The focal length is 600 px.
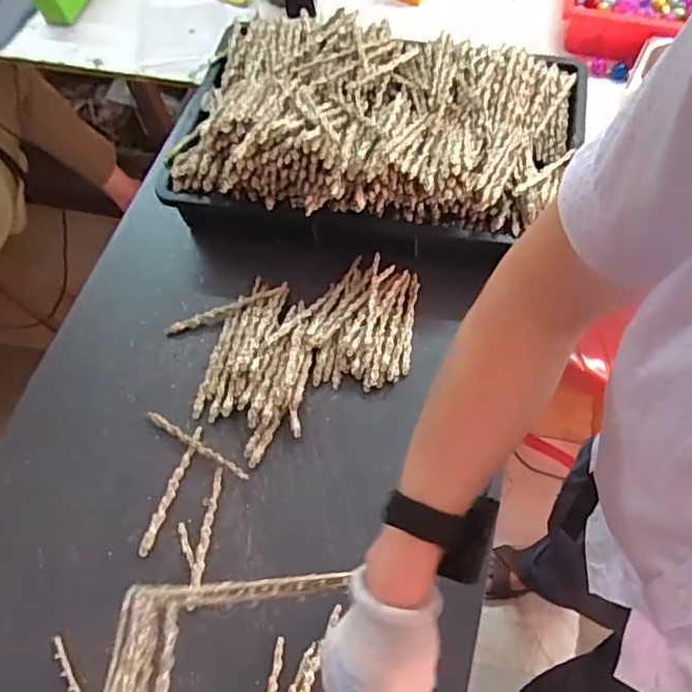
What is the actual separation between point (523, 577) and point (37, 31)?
134.6cm

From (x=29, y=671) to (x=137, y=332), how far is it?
1.325 feet

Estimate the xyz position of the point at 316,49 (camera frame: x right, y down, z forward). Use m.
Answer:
(-0.037, -0.437, 0.955)

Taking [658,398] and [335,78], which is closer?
[658,398]

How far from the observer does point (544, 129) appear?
2.925 ft

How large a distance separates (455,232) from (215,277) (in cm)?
34.2

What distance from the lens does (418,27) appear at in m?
1.174

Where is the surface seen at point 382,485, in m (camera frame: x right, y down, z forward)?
(0.045, 0.168, 0.692)

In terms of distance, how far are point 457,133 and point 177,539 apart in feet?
2.101

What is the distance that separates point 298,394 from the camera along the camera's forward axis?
752 millimetres

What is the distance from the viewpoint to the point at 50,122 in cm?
154.0

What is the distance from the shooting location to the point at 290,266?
0.865 m

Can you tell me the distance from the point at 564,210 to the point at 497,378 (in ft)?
0.388

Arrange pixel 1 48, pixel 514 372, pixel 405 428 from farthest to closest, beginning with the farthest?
pixel 1 48 → pixel 405 428 → pixel 514 372

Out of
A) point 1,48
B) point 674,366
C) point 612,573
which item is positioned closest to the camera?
point 674,366

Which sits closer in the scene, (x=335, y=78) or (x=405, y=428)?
(x=405, y=428)

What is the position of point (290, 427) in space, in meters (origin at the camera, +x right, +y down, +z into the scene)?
(-0.065, 0.103, 0.737)

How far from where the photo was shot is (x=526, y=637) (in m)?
1.220

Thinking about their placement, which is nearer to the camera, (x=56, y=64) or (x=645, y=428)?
(x=645, y=428)

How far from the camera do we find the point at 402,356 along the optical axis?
0.775m

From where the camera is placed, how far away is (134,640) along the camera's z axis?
0.454 meters

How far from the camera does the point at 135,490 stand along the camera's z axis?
714 millimetres

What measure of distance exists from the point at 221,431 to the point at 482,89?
0.608 meters
